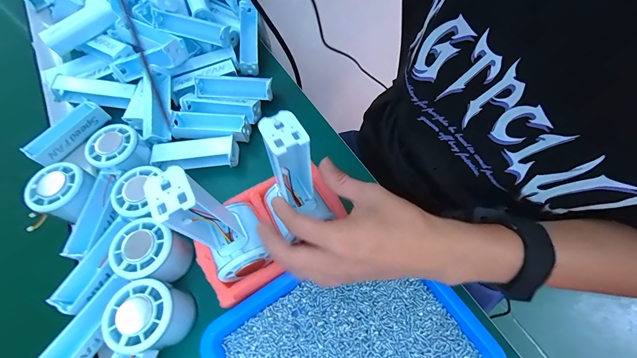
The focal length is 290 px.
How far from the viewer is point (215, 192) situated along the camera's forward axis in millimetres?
370

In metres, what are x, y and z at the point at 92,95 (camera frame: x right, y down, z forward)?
(-0.311, -0.116, 0.399)

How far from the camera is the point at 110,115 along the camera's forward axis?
0.411 m

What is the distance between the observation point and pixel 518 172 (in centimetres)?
26.7

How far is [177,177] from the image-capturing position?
0.580 feet

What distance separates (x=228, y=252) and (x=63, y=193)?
0.200 meters

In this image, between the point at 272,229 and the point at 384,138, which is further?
the point at 384,138

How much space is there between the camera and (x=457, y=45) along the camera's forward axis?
0.243 meters

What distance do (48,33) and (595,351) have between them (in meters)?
1.546

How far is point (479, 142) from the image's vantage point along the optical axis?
0.286 meters

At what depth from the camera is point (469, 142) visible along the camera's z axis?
0.970ft

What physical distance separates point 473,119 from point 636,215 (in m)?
0.136

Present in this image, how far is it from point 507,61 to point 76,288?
1.432 ft

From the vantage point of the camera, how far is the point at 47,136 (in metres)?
0.374

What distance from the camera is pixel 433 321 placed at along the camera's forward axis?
0.262 meters

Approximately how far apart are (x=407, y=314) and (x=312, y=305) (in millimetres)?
90

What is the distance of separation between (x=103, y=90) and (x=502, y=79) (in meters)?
0.482

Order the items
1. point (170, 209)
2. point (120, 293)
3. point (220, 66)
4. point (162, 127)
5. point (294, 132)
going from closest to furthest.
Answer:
point (170, 209) < point (294, 132) < point (120, 293) < point (162, 127) < point (220, 66)

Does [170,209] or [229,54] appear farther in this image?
[229,54]

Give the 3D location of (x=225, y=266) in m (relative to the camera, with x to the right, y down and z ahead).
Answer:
(-0.080, 0.075, 0.249)

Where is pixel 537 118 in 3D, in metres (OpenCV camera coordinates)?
(0.174, -0.048, 0.230)

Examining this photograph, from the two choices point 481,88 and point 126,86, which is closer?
point 481,88

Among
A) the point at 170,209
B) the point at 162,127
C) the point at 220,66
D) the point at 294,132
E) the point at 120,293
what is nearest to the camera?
the point at 170,209
